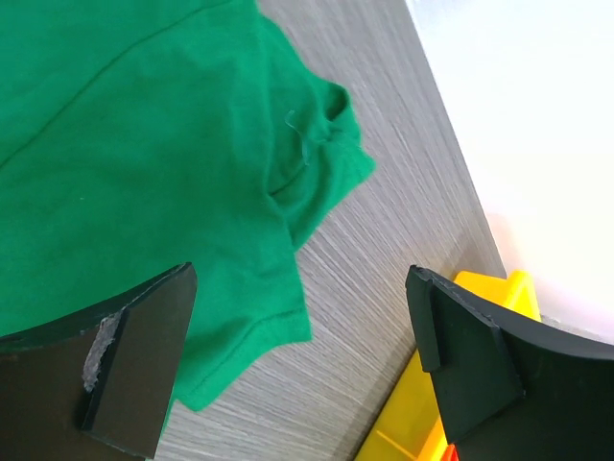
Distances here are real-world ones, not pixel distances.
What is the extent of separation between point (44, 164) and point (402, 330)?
0.287m

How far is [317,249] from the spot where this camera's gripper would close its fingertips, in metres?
0.089

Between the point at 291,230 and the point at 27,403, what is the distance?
0.146 m

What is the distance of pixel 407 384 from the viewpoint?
1.078 feet

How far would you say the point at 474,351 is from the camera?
94 millimetres

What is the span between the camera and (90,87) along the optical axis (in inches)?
5.45

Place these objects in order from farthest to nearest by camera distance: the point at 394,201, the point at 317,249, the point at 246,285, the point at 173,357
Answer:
the point at 394,201
the point at 317,249
the point at 246,285
the point at 173,357

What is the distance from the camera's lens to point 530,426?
0.071 m

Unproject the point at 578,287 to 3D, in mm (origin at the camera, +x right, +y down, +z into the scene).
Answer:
(291, 62, 400)

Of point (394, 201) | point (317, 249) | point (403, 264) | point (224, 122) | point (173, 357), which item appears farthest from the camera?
point (403, 264)

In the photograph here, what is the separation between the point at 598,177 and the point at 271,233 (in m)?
0.247

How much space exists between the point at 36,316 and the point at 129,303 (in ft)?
0.233

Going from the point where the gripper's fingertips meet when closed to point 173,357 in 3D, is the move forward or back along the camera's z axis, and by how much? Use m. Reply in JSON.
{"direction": "back", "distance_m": 0.024}

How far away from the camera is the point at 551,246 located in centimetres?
37.0

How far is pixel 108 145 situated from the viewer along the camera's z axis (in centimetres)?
14.6

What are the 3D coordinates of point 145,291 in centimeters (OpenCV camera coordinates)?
(-4.8, 1.8, 11.0)

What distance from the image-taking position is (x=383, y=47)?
0.788ft

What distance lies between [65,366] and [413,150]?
264 mm

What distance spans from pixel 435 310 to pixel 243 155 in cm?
10.5

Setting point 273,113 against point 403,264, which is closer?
point 273,113

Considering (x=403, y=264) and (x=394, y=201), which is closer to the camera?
(x=394, y=201)

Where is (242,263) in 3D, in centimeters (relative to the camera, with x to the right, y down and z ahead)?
(-3.3, 1.6, 18.5)

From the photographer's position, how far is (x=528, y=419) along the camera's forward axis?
7.1 centimetres

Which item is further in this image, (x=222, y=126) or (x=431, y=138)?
(x=431, y=138)

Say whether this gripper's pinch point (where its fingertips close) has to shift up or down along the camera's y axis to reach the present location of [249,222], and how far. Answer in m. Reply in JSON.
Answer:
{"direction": "up", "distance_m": 0.022}

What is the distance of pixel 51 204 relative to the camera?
0.452 feet

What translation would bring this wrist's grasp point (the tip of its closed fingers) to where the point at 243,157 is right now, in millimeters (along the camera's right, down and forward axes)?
(-27, -51, 22)
